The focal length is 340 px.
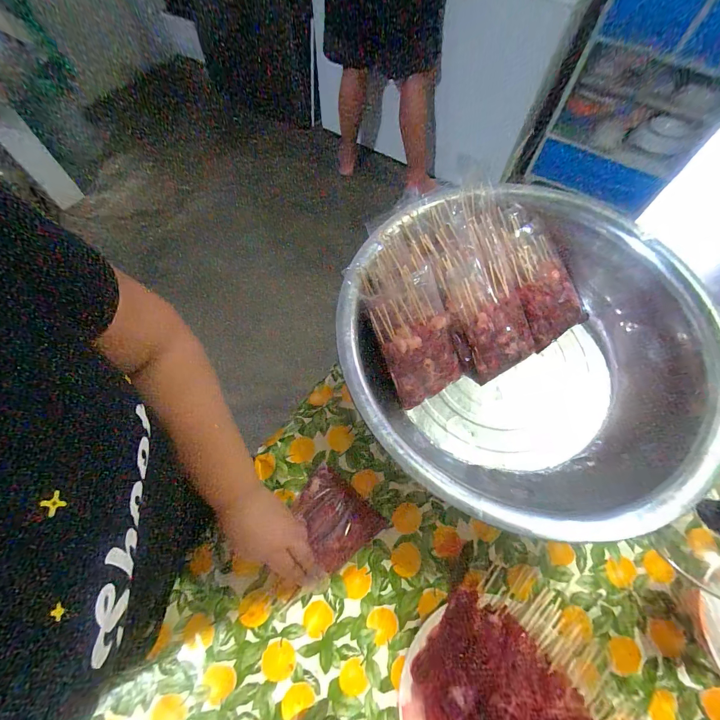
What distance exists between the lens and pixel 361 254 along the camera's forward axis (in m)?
0.578

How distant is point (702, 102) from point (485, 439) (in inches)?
68.50

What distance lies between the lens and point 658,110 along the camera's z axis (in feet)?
4.569

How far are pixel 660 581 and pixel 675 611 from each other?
0.127 feet

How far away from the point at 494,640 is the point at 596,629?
0.577 feet

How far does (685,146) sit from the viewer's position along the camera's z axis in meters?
1.455

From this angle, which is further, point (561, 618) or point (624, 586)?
point (624, 586)

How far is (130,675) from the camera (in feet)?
1.523

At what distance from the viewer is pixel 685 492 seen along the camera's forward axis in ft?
1.487

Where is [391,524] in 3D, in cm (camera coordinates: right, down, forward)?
(5.3, 27.3, 56.6)

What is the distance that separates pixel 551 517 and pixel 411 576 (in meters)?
0.230

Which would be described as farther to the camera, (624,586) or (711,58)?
(711,58)

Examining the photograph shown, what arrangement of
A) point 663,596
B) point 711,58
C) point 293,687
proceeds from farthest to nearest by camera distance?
1. point 711,58
2. point 663,596
3. point 293,687

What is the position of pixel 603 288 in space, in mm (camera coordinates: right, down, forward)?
(457, -135, 641)

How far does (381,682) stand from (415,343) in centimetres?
49.5

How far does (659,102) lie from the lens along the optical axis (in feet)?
4.530

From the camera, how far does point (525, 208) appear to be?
25.04 inches

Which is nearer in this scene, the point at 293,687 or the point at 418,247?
the point at 293,687

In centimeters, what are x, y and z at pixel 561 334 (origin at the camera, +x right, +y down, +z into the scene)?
(40.9, -5.2, 69.3)

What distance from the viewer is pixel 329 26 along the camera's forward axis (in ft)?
0.584

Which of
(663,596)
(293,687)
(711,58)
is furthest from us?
(711,58)

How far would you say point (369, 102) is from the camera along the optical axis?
33.1 cm

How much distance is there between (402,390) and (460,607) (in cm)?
33.6
